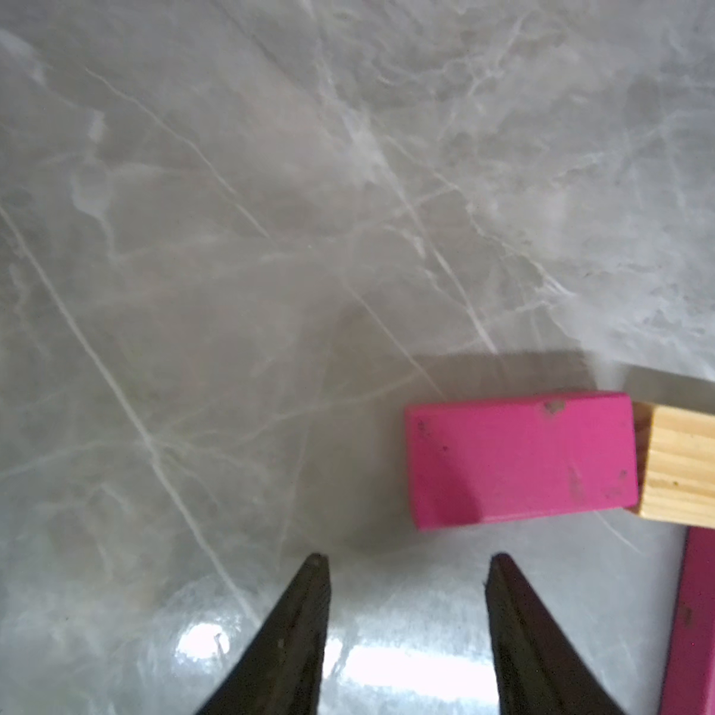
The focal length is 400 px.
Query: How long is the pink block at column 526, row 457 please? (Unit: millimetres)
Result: 61
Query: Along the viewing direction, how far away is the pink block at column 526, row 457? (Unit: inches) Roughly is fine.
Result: 4
